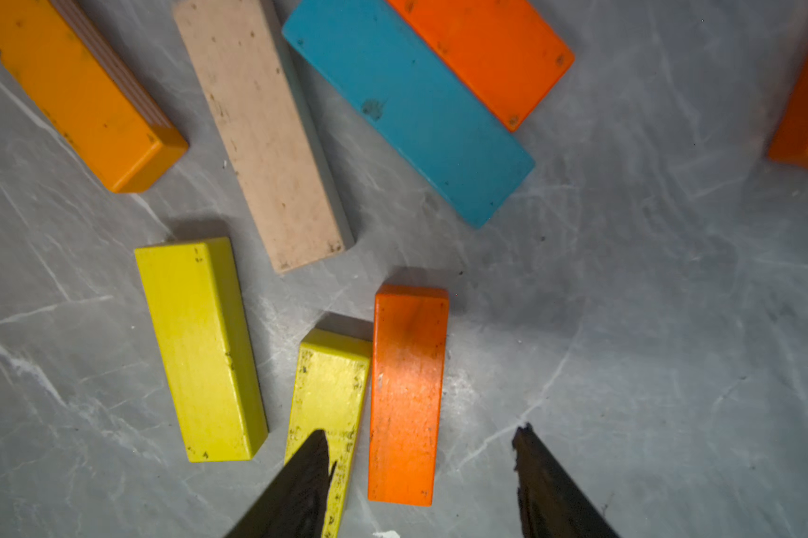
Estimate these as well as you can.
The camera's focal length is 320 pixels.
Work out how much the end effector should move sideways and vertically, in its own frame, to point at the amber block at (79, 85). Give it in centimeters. left 12.3, then up 9.2
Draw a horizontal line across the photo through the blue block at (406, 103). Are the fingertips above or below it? Below.
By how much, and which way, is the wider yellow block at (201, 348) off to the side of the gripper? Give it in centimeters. left 9.1
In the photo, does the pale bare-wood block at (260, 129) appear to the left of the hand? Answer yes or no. Yes.
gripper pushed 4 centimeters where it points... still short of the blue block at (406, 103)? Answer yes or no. Yes.
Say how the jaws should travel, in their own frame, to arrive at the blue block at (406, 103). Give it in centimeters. left 0.7, then up 8.6, then forward 5.6
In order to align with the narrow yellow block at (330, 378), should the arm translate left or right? left
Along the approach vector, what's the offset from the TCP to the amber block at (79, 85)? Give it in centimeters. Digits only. 6.4
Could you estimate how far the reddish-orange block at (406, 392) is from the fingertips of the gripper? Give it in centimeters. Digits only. 3.4
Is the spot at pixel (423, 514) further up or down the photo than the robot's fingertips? Down.
